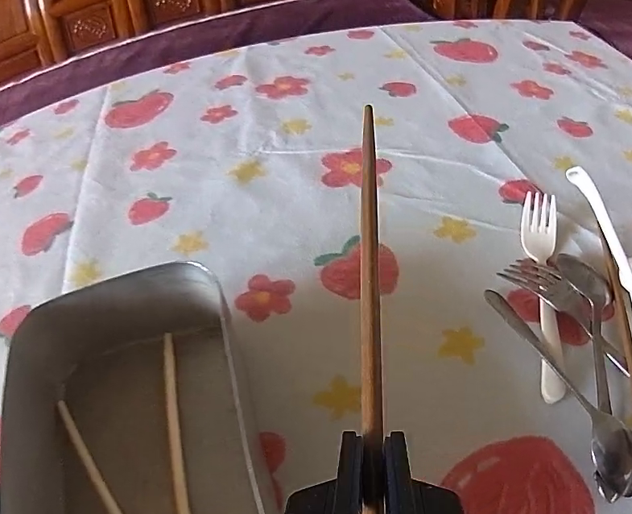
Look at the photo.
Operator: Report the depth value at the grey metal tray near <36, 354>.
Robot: 241 mm
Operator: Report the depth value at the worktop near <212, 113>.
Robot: 476 mm
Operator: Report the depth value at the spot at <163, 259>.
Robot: 333 mm
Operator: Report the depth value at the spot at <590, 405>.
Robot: 222 mm
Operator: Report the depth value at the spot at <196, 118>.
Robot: 474 mm
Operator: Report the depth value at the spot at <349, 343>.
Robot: 269 mm
